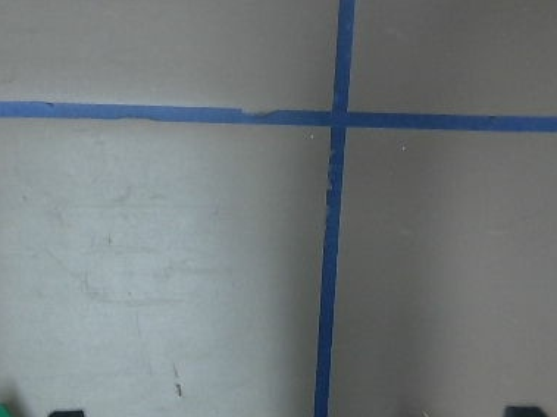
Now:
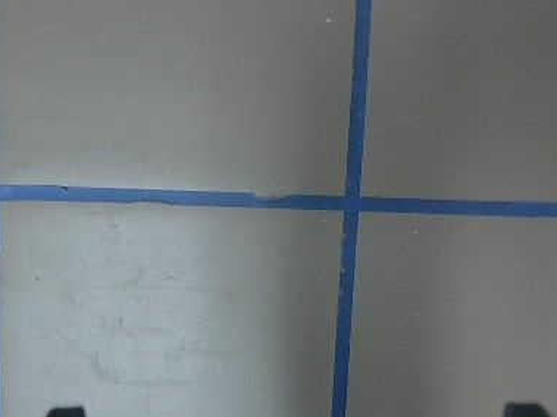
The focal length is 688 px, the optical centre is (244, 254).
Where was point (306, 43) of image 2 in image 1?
out of view
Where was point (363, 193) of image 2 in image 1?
[351, 108]
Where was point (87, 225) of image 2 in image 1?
[73, 142]
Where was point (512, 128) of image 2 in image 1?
[502, 40]
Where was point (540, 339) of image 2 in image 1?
[526, 256]
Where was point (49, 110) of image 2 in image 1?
[32, 24]
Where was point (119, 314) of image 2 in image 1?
[107, 233]
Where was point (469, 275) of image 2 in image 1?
[457, 191]
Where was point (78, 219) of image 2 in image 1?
[64, 136]
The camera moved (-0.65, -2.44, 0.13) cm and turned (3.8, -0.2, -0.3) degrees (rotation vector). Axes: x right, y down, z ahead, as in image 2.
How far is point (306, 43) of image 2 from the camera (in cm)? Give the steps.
Match in image 1: out of view, so can't triangulate
Depth ≈ 43.5 cm
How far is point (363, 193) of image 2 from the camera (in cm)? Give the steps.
Match in image 1: (351, 108)
Lens distortion: small
With the camera's turn undone = (351, 108) rotated by (-3.8, 0.2, 0.3) degrees = (353, 156)
Disparity in y = 156 − 193 = -37 px
Pixels from centre = 156 − 254 = -98 px
Depth = (focal length × move down − pixels from centre × move ahead) ÷ disparity = (688 × (-2.44) − (-98) × 0.13) ÷ (-37) = (-1678.72 − (-12.74)) ÷ (-37) = -1665.98 ÷ (-37) = 45.0 cm
